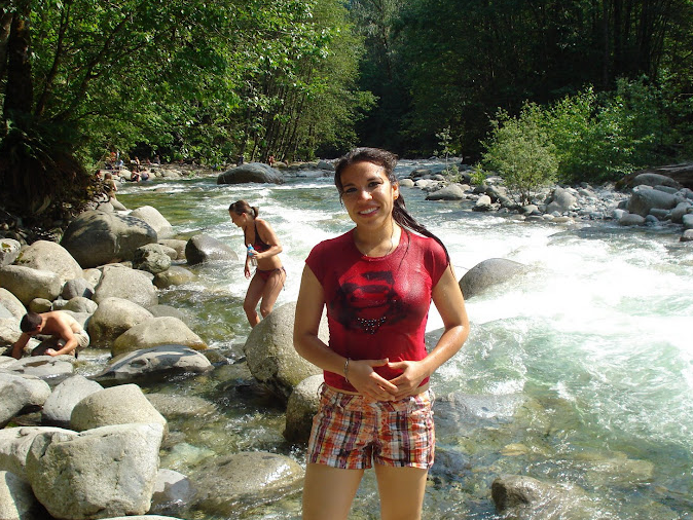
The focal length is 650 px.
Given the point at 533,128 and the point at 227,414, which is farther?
the point at 533,128

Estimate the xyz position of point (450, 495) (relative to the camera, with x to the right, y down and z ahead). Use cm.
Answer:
(65, 147, 406)

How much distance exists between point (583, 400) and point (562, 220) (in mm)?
10064

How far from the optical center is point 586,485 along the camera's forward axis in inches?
162

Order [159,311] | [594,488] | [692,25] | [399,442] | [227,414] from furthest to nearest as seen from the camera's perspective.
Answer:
[692,25], [159,311], [227,414], [594,488], [399,442]

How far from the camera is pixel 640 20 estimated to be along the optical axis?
98.9 ft

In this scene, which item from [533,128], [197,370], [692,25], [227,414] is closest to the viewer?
[227,414]

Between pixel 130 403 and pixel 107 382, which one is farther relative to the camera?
pixel 107 382

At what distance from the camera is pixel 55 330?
6.90 metres

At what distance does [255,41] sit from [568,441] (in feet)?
27.4

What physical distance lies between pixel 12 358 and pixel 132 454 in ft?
11.4

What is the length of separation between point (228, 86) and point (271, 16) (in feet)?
4.45

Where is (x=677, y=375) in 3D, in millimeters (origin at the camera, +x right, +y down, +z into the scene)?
(2915, 1020, 5735)

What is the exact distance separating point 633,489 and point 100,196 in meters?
12.1

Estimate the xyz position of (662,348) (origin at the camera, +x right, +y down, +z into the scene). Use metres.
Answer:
(3.07, 0.86, 6.32)

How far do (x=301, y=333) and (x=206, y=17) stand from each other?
8.36 metres

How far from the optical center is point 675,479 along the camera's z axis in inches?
165

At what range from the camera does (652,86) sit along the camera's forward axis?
840 inches

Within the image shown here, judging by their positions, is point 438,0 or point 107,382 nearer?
point 107,382

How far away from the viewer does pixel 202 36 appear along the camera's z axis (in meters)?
10.1

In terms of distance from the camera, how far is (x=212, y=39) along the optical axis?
10.3 meters

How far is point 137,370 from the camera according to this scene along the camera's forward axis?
20.4ft

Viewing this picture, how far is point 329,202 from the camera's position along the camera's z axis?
20.2 meters
